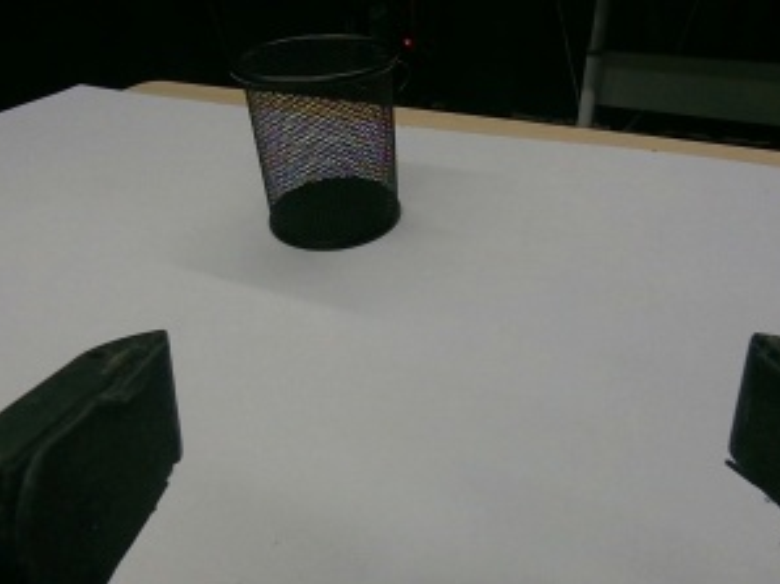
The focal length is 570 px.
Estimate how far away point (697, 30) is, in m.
1.557
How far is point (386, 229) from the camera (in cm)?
34.4
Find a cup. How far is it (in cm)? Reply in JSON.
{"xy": [352, 176], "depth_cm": 31.0}
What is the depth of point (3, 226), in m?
0.374
